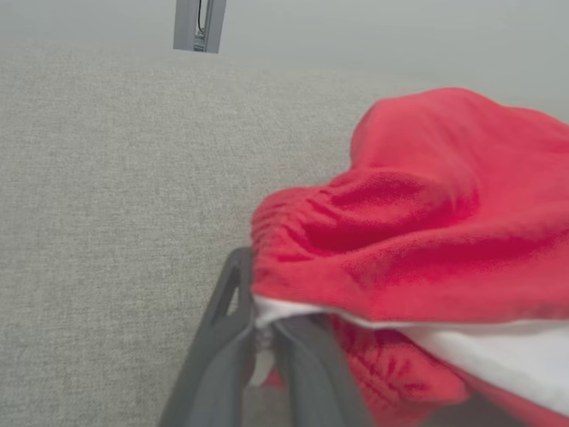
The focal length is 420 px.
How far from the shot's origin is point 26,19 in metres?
0.552

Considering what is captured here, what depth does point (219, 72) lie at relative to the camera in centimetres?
33.1

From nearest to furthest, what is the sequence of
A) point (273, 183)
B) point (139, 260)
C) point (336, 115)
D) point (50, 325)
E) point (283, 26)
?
point (50, 325) < point (139, 260) < point (273, 183) < point (336, 115) < point (283, 26)

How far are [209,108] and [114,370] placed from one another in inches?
7.34

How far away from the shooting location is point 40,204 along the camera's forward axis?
7.12 inches

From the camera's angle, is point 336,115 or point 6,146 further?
point 336,115

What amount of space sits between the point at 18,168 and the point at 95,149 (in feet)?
0.123

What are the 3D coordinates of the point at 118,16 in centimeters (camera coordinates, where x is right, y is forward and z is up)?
(-23.1, 58.6, 27.4)

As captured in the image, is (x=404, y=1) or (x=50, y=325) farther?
(x=404, y=1)

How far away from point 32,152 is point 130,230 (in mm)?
73

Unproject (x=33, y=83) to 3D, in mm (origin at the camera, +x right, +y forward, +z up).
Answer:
(-155, 256, 80)

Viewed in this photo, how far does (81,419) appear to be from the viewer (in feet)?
0.411

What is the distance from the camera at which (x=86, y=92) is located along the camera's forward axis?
262mm

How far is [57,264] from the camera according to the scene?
0.527 ft

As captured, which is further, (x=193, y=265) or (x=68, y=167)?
(x=68, y=167)

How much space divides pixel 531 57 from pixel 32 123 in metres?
0.886

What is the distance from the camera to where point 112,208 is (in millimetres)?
188

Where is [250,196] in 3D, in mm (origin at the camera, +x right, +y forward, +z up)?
(-18, 217, 8)

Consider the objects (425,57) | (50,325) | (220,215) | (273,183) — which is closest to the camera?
(50,325)

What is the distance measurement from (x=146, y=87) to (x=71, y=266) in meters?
0.161

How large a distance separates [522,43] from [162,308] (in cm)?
86.7

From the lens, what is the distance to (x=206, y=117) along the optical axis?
268 millimetres

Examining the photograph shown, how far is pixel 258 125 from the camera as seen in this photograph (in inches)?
10.86
